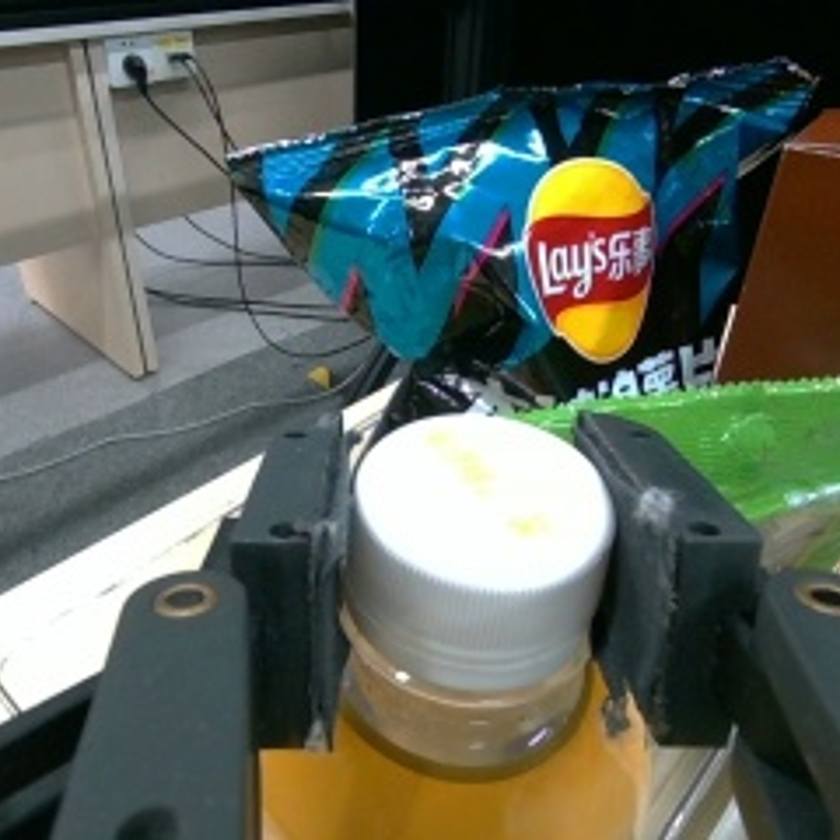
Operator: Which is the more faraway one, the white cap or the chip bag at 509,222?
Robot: chip bag
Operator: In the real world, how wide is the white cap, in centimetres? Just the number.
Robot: 2.6
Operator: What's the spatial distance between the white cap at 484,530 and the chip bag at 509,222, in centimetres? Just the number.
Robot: 13.4
